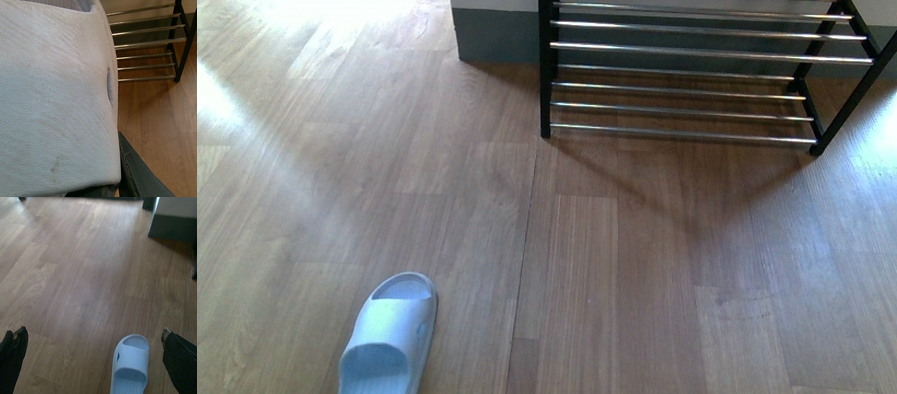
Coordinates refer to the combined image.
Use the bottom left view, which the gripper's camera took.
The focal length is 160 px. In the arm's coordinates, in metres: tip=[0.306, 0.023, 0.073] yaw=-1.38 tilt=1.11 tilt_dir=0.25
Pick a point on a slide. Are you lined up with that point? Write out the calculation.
Slide: at (131, 363)
Spot straight below the gripper: (96, 389)
Gap right in the picture: about 0.088 m
Gap up in the picture: about 0.049 m
Picture right, in the arm's axes = (cos(yaw), sin(yaw)) = (cos(-1.38), sin(-1.38)) = (0.190, -0.982)
Picture up, in the arm's axes = (-sin(yaw), cos(yaw)) = (0.982, 0.190)
Move = gap right * picture right + gap up * picture up = 0.088 * (0.190, -0.982) + 0.049 * (0.982, 0.190) = (0.065, -0.077) m
New position = tip + move = (0.306, 0.023) + (0.065, -0.077) = (0.371, -0.054) m
Length of the move = sqrt(0.065^2 + (-0.077)^2) = 0.101 m
Lined up (within 0.02 m)? 0.101 >= 0.02, so no
